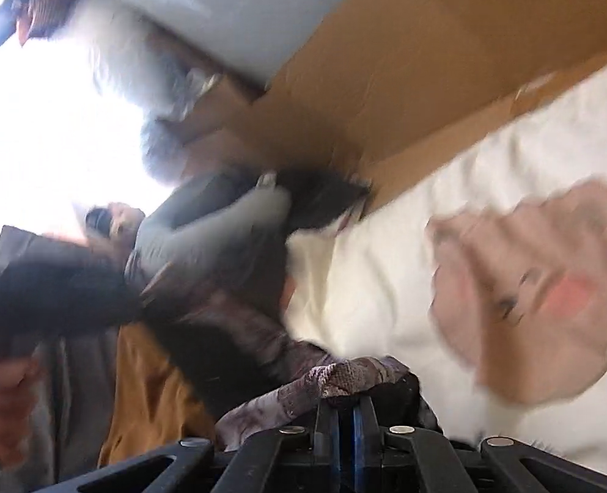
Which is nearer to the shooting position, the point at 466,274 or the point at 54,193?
the point at 466,274

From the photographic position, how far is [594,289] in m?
0.24

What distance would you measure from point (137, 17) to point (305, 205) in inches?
17.62

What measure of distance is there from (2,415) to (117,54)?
64.5 centimetres

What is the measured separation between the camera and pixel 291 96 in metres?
0.68

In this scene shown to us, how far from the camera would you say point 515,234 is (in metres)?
0.33

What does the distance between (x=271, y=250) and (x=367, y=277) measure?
15.3 cm

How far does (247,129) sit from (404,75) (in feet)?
0.98

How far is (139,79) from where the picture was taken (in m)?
0.69

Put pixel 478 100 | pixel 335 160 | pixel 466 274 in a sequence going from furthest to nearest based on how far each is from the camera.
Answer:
pixel 335 160, pixel 478 100, pixel 466 274

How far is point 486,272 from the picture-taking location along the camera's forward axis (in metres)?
0.34

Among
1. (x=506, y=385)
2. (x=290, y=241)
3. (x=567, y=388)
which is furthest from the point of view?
(x=290, y=241)

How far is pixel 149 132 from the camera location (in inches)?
29.96

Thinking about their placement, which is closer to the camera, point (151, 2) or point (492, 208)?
point (492, 208)

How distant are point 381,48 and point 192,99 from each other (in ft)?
1.07

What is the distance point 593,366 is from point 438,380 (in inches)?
5.11

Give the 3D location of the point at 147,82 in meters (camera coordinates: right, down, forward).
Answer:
(-0.260, -0.276, 0.692)

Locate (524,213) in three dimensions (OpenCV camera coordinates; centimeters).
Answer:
(17.6, -3.0, 33.5)

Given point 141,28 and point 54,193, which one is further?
point 54,193

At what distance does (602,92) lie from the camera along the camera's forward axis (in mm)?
327

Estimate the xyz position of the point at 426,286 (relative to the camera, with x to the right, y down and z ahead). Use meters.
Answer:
(0.110, 0.035, 0.397)

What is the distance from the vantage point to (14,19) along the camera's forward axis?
85.0 cm

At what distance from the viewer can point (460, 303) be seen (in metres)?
0.34
